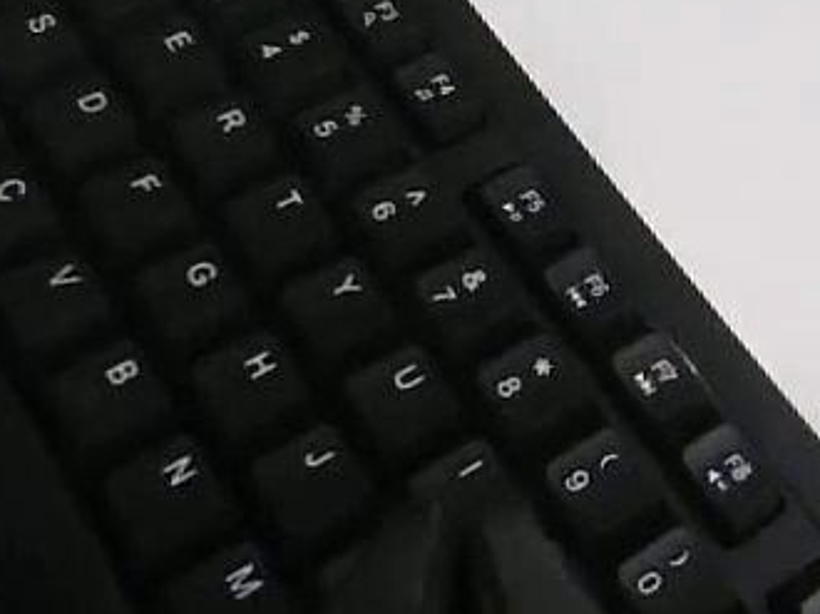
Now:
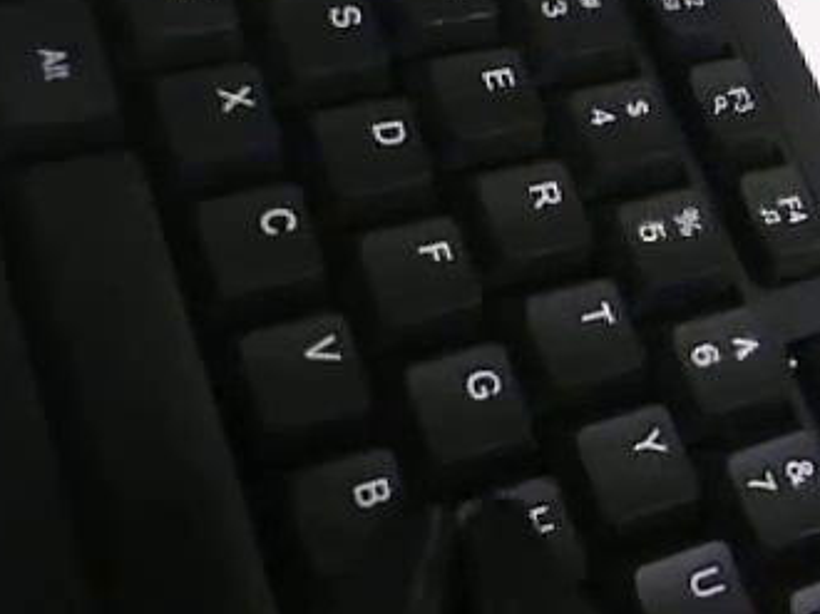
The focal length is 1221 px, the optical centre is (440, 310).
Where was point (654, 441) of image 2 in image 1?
[349, 283]
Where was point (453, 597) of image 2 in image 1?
on the gripper
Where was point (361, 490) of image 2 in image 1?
[111, 370]
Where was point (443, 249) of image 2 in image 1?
[151, 179]
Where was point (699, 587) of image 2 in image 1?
[400, 382]
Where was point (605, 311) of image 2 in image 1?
[293, 196]
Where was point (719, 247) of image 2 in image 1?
[384, 127]
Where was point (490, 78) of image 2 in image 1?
[171, 42]
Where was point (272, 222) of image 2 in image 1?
[6, 190]
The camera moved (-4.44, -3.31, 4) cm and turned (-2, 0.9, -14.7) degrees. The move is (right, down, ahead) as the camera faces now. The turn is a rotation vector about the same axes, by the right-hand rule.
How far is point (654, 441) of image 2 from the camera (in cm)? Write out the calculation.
Same point in image 1: (349, 283)
Lens distortion: small
With the camera's turn undone = (349, 283) rotated by (2, -0.9, 14.7) degrees = (345, 216)
Disparity in x = 345 - 654 = -309 px
Pixels from centre = 345 - 440 = -95 px
Depth = (focal length * move right - pixels from centre * move ahead) / disparity = (1221 * (-4.44) - (-95) * 4) / (-309) = (-5421.24 - (-380)) / (-309) = -5041.24 / (-309) = 16.3 cm
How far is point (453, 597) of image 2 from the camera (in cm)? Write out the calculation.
Same point in image 1: it moves with the camera, so can't triangulate
Estimated depth: about 9.9 cm
